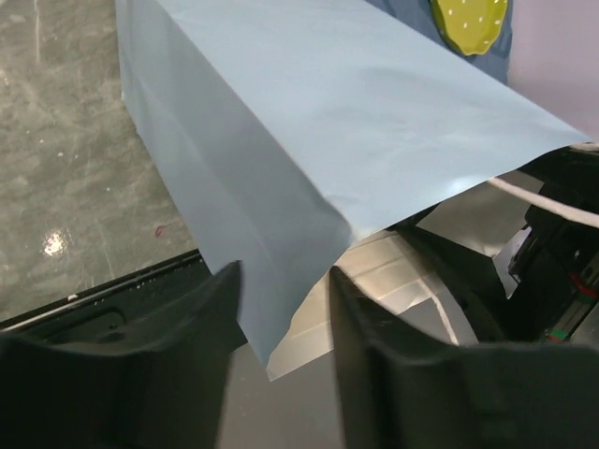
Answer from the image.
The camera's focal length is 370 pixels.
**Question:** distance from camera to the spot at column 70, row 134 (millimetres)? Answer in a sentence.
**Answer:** Relative to the camera, the spot at column 70, row 134 sits at a depth of 298 mm.

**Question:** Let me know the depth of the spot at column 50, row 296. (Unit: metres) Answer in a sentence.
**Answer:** The spot at column 50, row 296 lies at roughly 0.310 m from the camera.

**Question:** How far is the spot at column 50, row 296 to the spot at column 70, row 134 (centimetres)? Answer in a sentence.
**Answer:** Taking depth into account, the spot at column 50, row 296 and the spot at column 70, row 134 are 13.9 cm apart.

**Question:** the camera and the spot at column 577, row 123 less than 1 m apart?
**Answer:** Yes

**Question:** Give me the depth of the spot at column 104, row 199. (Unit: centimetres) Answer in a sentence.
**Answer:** The spot at column 104, row 199 has a depth from the camera of 32.1 cm.

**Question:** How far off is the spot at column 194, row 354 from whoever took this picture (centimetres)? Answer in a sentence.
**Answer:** Along the camera's viewing axis, the spot at column 194, row 354 is 8.0 cm out.

